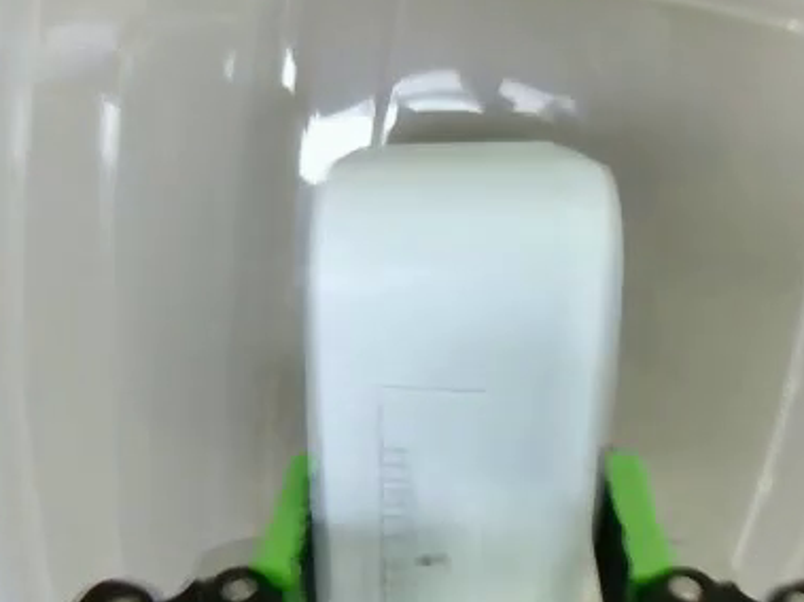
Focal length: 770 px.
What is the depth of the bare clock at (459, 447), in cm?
13.0
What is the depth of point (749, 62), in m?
0.171
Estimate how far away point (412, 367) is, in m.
0.122
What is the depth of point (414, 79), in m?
0.179
